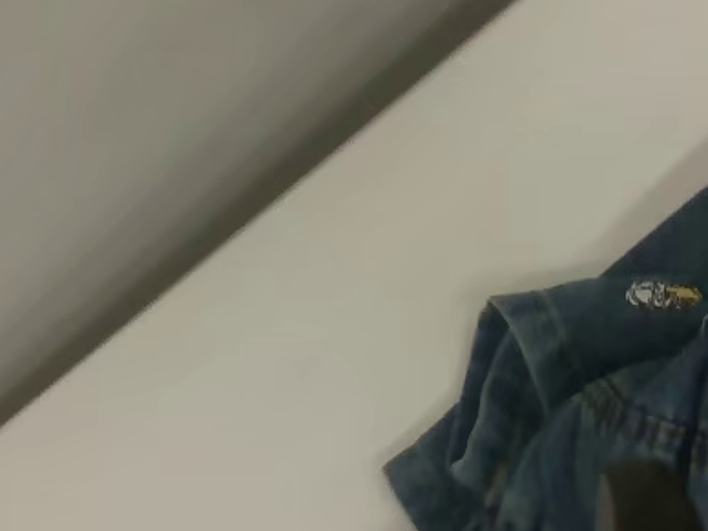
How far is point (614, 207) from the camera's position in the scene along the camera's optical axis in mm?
358

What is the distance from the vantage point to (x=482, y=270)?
1.208ft

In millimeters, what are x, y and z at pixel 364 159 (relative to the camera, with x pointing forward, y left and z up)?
(390, -4, 37)

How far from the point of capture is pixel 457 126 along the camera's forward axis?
0.382 meters

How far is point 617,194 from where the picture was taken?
358 mm

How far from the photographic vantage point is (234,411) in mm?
390

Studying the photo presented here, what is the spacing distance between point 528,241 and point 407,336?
51 millimetres

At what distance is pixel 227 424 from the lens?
39.0 centimetres

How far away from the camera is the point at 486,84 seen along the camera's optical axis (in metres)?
0.382

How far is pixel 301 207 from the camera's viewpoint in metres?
0.395

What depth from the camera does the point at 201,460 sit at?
0.390 meters

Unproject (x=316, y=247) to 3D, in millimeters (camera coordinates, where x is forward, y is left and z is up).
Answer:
(390, 13, 6)

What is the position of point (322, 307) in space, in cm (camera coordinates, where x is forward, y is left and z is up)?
(38.6, 1.1, -1.5)
